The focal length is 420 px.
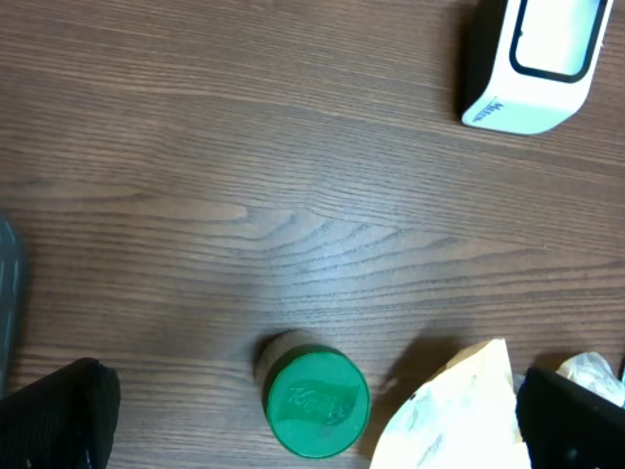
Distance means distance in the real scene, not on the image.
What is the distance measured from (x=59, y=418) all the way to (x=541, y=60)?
1.243 ft

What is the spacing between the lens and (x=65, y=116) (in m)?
0.321

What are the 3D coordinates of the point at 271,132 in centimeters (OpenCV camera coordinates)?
(-3.4, -8.5, 35.2)

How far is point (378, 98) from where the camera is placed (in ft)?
1.225

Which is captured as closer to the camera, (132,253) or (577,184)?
(132,253)

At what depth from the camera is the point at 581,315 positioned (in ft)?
1.304

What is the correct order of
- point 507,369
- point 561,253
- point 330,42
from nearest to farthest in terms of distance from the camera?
1. point 507,369
2. point 330,42
3. point 561,253

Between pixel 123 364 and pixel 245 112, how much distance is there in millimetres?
218

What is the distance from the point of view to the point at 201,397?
324 mm

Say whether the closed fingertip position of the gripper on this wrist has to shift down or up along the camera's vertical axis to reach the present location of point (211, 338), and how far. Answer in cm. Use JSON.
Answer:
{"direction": "down", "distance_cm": 4.7}

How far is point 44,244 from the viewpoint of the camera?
0.311m

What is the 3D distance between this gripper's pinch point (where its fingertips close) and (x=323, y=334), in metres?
0.257

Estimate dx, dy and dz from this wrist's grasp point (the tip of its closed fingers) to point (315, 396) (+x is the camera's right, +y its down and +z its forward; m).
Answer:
(0.003, 0.065, 0.164)

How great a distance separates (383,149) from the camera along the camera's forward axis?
37.0cm

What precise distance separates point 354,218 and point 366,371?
0.129 m

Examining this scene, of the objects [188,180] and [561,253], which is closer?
[188,180]

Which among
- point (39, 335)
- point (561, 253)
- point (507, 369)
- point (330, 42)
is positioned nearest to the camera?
point (39, 335)

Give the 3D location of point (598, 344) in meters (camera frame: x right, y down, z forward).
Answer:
(0.273, 0.105, 0.399)

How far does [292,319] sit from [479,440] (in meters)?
0.167

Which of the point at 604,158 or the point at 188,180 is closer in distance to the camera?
the point at 188,180

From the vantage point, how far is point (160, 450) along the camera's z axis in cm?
31.6

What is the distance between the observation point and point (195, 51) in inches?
13.57

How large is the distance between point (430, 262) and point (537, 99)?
0.157 m

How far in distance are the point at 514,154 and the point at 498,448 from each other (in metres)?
0.255

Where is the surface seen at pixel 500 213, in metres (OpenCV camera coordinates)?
(0.174, -0.020, 0.389)

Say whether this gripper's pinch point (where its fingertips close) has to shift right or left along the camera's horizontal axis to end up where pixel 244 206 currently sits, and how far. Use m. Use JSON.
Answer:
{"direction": "left", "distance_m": 0.054}

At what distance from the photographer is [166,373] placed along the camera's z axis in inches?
12.62
